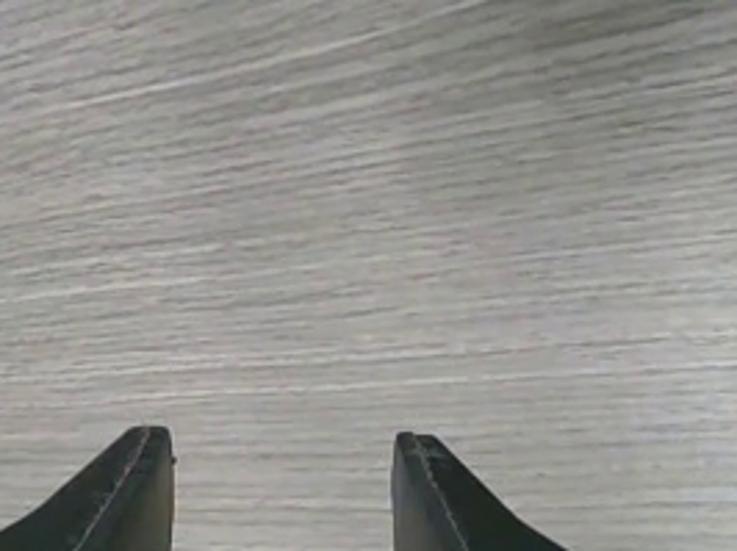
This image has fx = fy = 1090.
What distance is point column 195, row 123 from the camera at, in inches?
~8.9 in

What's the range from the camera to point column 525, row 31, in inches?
~7.6 in

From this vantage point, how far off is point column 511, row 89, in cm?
~19.8 cm

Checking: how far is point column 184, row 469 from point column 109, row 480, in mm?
~161 mm

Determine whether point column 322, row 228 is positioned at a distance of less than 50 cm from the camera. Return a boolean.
True

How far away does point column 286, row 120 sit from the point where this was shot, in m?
~0.218 m

